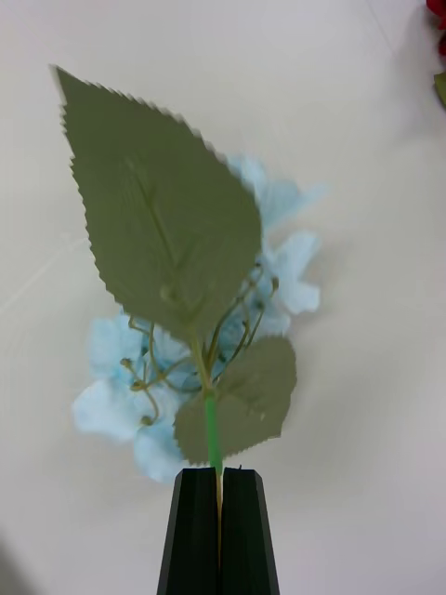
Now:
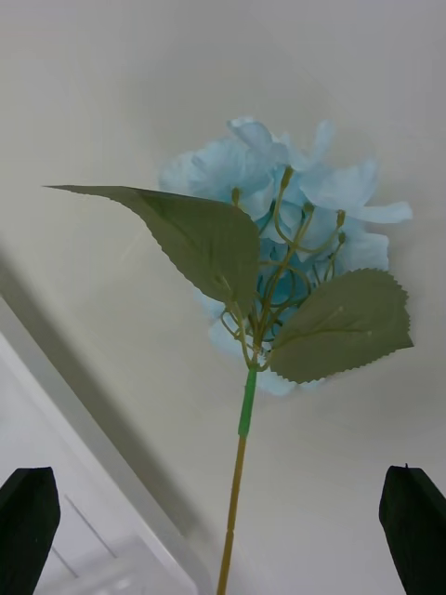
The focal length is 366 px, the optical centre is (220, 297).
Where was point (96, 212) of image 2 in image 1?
out of view
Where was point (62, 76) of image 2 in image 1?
out of view
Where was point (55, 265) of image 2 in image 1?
out of view
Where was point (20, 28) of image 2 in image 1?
out of view
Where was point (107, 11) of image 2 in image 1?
out of view
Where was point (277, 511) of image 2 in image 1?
out of view
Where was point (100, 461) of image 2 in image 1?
out of view
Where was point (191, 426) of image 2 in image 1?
[53, 507]
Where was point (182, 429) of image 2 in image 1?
[42, 511]
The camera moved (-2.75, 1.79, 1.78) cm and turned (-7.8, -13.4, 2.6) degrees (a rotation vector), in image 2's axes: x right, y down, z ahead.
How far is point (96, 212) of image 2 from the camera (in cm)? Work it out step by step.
In image 1: out of view, so can't triangulate
Depth by eye ≈ 26.3 cm
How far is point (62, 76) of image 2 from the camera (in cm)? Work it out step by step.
In image 1: out of view, so can't triangulate
Depth by eye ≈ 24.7 cm
